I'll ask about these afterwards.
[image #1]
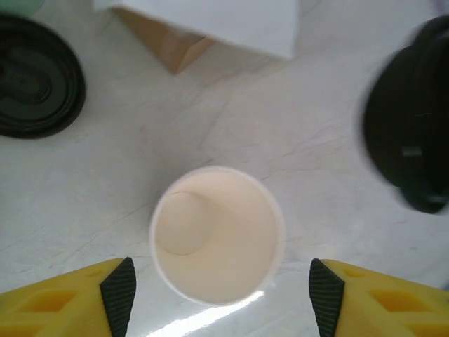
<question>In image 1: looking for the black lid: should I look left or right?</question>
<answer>Left.</answer>
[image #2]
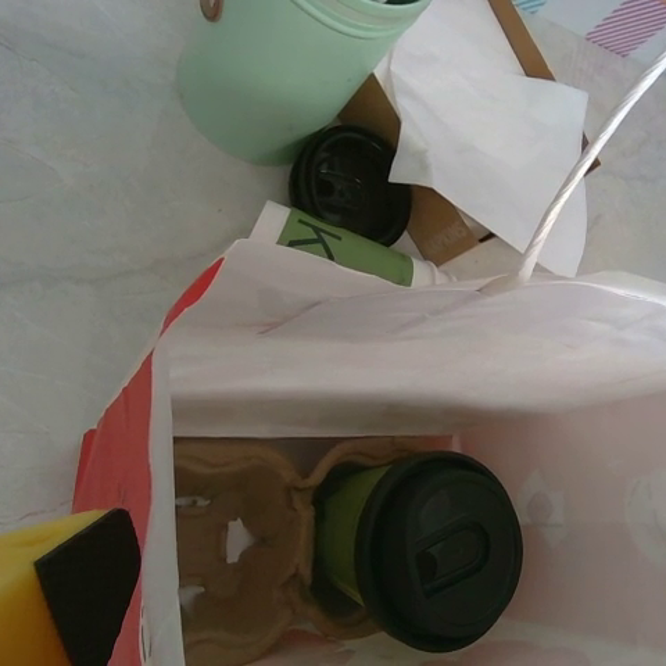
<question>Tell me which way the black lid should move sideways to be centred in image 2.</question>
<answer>Left.</answer>
